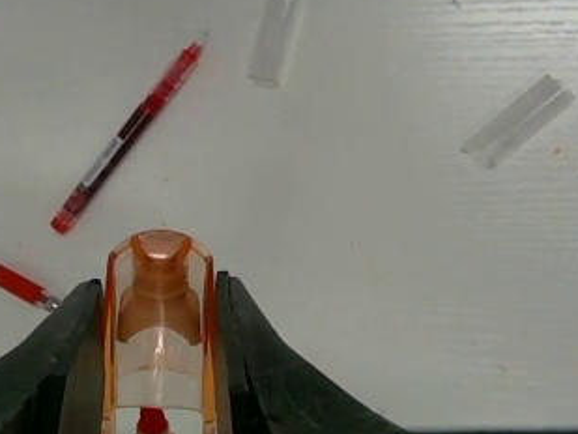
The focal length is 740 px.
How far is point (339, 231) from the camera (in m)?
0.329
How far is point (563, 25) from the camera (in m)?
0.298
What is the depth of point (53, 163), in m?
0.377
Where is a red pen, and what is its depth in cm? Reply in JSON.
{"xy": [156, 101], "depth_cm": 35.2}
